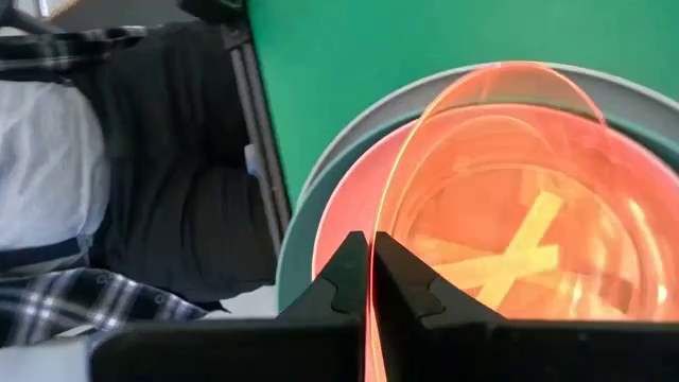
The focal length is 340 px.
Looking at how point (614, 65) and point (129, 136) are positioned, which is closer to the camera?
point (614, 65)

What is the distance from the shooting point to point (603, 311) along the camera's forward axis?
161 mm

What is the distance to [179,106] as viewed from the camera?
509 mm

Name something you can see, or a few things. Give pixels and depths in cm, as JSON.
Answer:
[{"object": "amber translucent plate", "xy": [499, 202], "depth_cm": 17.0}]

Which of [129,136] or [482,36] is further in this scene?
[129,136]

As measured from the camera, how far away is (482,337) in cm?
4.1

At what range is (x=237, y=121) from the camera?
1.755ft

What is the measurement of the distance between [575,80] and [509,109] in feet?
0.110

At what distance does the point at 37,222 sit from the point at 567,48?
0.554m

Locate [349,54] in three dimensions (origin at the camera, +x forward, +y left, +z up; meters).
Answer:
(0.237, -0.008, 0.094)

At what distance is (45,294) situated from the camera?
0.444m

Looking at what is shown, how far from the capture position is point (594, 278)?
163 millimetres

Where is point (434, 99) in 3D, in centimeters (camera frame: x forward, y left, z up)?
(19.4, -5.4, 5.2)

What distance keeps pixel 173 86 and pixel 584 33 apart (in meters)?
0.501

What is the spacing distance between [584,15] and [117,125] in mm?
522

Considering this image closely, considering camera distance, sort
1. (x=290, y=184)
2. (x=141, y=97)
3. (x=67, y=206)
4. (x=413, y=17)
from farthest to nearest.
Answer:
(x=141, y=97)
(x=67, y=206)
(x=290, y=184)
(x=413, y=17)

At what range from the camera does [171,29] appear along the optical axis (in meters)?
0.529

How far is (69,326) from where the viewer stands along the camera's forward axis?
452 mm
